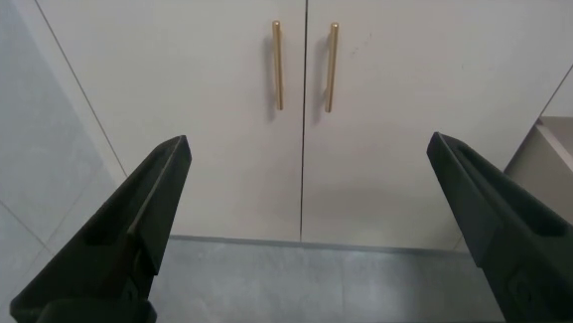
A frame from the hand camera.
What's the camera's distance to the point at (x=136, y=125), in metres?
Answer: 0.606
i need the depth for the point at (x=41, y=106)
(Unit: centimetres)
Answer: 51.8
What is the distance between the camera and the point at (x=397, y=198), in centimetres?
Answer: 72.1
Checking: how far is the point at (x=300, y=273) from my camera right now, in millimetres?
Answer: 913
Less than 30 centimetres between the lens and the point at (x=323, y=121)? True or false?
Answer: false
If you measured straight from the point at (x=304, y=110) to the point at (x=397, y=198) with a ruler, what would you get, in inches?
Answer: 12.4
